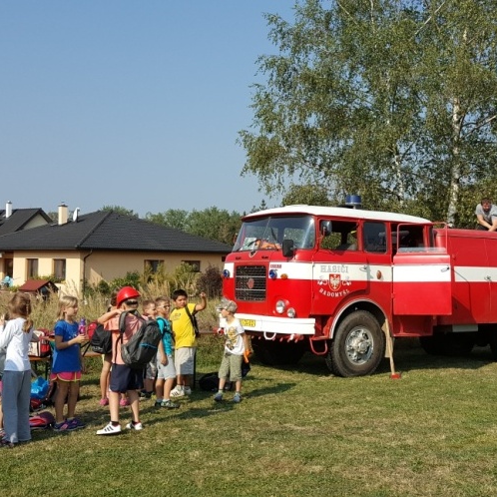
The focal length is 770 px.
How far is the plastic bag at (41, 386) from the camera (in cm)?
921.9
